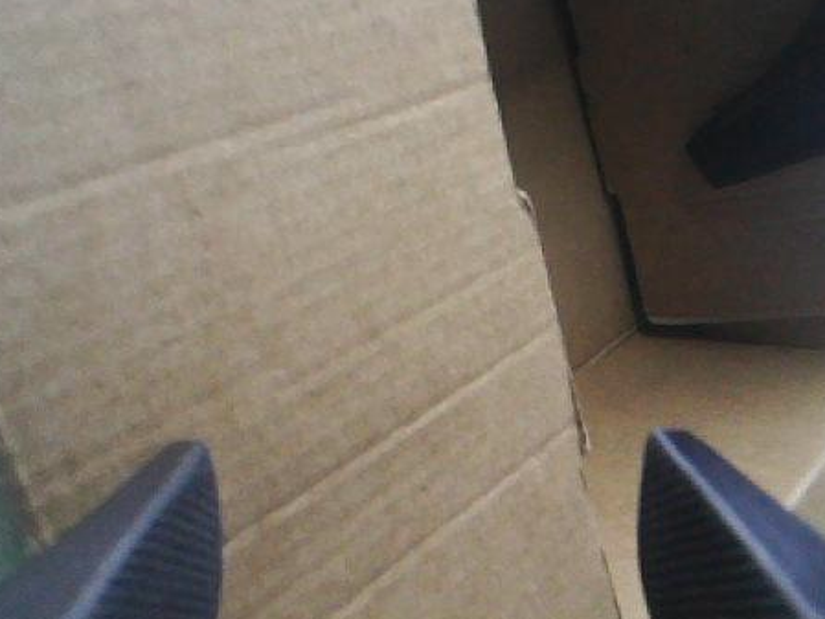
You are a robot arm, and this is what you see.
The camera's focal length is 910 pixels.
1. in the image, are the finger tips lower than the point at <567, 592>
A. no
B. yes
A
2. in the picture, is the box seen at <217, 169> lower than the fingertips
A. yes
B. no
B
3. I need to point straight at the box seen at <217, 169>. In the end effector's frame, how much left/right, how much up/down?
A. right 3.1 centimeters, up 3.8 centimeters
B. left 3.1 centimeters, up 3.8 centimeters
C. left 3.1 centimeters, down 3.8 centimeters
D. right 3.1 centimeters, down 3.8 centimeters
B
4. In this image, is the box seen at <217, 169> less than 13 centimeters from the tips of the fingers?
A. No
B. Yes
B
